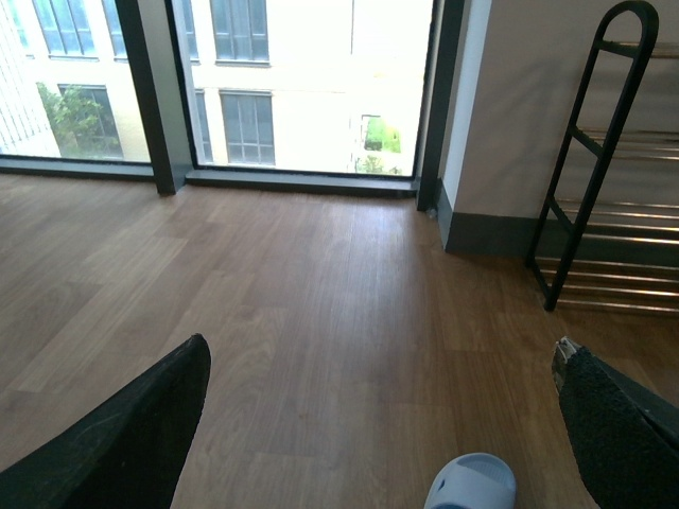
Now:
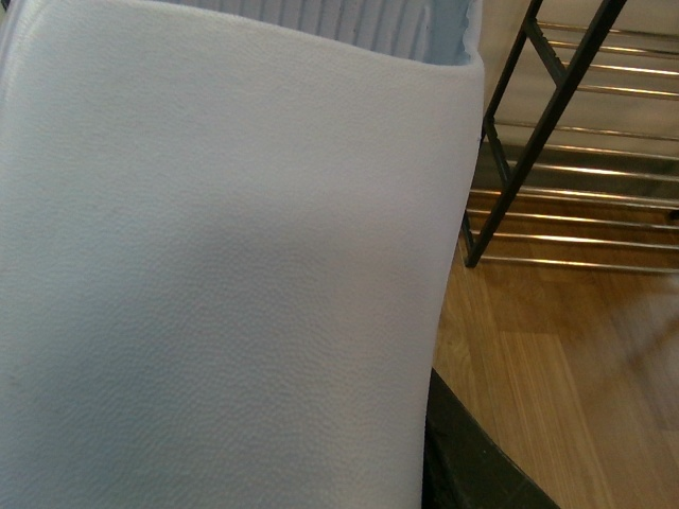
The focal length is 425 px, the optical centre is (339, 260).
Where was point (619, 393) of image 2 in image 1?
out of view
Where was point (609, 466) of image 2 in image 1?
out of view
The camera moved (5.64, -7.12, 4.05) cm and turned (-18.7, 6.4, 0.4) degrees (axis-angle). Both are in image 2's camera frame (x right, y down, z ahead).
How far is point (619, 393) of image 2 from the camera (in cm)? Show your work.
Same point in image 1: out of view, so can't triangulate
Depth ≈ 56.0 cm
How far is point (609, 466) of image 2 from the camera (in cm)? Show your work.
Same point in image 1: out of view, so can't triangulate
Depth ≈ 51.0 cm
